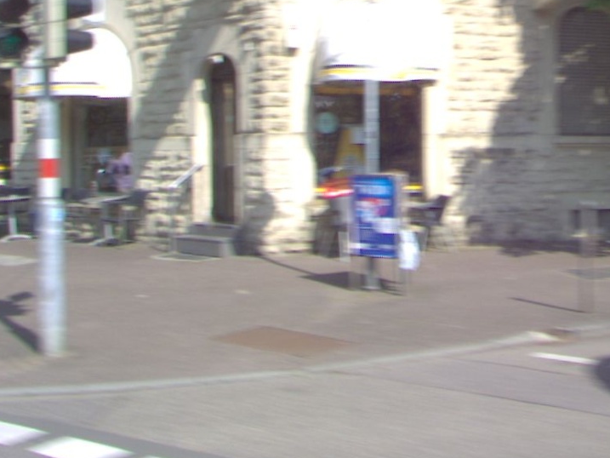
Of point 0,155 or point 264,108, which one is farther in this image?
point 0,155

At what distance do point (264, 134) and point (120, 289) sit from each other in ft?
10.1

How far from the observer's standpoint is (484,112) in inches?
493

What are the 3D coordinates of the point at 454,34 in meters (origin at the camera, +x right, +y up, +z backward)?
(2.24, 2.82, -12.31)

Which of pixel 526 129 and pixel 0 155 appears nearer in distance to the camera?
pixel 526 129

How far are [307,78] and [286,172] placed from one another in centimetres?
131

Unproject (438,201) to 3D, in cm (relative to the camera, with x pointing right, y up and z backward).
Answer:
(198, 39, -1223)

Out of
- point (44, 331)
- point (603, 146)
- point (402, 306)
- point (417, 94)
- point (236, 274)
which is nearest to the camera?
point (44, 331)

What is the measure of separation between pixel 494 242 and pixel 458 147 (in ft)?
4.97

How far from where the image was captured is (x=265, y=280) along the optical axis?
32.8ft

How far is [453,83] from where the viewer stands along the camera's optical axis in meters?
12.4

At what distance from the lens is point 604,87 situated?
12917mm

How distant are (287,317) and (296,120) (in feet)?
14.4

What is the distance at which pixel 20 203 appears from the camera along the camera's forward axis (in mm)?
16440

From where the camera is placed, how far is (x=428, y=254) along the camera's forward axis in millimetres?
11676

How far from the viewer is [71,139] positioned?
16092mm

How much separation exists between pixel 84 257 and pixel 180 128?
7.55ft

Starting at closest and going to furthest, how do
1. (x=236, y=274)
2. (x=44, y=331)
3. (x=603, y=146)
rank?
(x=44, y=331)
(x=236, y=274)
(x=603, y=146)

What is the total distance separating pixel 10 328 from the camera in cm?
813

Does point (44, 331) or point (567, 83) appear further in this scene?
point (567, 83)

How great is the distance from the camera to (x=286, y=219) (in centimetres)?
1191

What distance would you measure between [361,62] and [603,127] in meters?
4.58

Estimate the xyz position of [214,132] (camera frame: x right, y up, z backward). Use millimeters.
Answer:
(-1317, 1421, -13065)
